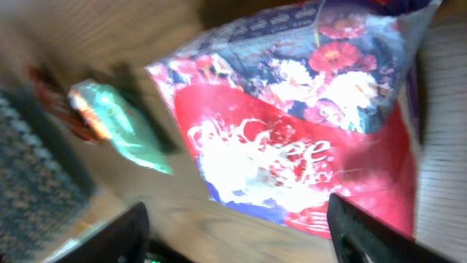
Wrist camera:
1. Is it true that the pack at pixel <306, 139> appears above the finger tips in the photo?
Yes.
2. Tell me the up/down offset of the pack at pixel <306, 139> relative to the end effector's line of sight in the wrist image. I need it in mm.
28mm up.
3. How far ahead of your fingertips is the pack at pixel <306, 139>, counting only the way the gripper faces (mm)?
Approximately 15mm.
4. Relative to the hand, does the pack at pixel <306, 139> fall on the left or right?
Right.
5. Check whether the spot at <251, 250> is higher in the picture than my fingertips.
No.
